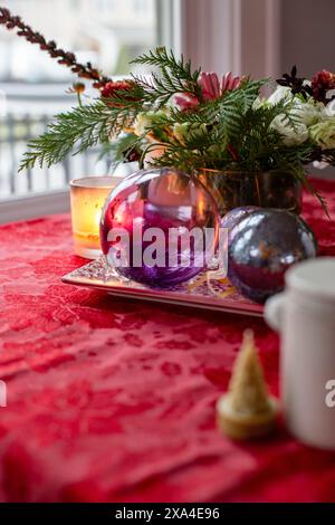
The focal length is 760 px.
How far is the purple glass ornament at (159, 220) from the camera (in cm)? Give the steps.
Endpoints: (159, 168), (159, 287)
Actual span ≈ 15.3 cm
Apparent span = 287 − 168 = 119 px
Distance = focal length × actual span / apparent span = 760 × 15.3 / 119 = 97.7 cm
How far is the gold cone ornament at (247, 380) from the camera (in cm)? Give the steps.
Endpoints: (254, 337), (219, 430)
Actual span ≈ 8.6 cm
Apparent span = √((254 − 219)² + (430 − 337)²) = 99 px
Distance = focal length × actual span / apparent span = 760 × 8.6 / 99 = 66.0 cm
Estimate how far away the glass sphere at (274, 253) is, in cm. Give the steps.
Endpoints: (262, 208), (262, 303)
Actual span ≈ 11.2 cm
Apparent span = 303 − 208 = 95 px
Distance = focal length × actual span / apparent span = 760 × 11.2 / 95 = 89.6 cm
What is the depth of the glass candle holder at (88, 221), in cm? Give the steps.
Endpoints: (101, 176), (79, 256)
Actual span ≈ 13.6 cm
Apparent span = √((101 − 79)² + (256 − 176)²) = 83 px
Distance = focal length × actual span / apparent span = 760 × 13.6 / 83 = 124.5 cm
